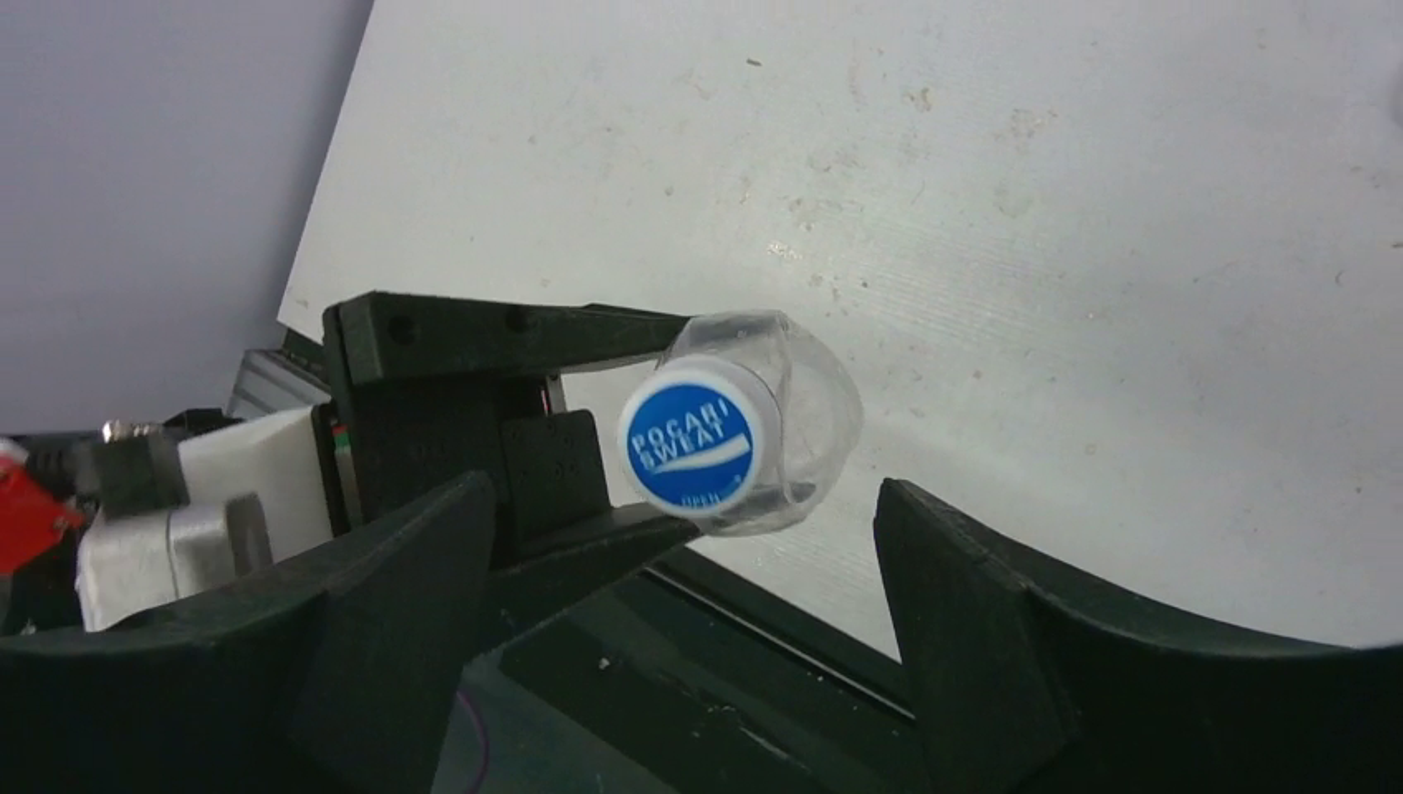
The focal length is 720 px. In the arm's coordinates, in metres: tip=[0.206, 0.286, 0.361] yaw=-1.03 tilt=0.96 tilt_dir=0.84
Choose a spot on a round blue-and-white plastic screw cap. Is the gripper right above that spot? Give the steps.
Round blue-and-white plastic screw cap: at (699, 422)
Where the gripper would land: (681, 483)
Error right in the image ~ 0.010 m
Error up in the image ~ 0.013 m
Image right, in the arm's axes = (cos(yaw), sin(yaw)) = (cos(-1.03), sin(-1.03)) = (0.515, -0.857)
Image up, in the arm's axes = (-sin(yaw), cos(yaw)) = (0.857, 0.515)
Move = error right * image right + error up * image up = 0.010 * (0.515, -0.857) + 0.013 * (0.857, 0.515) = (0.016, -0.002) m
Goal = tip + move = (0.206, 0.286) + (0.016, -0.002) = (0.222, 0.284) m
Length of the move = sqrt(0.016**2 + (-0.002)**2) = 0.016 m
Lined up (within 0.02 m)? 0.016 < 0.02, so yes
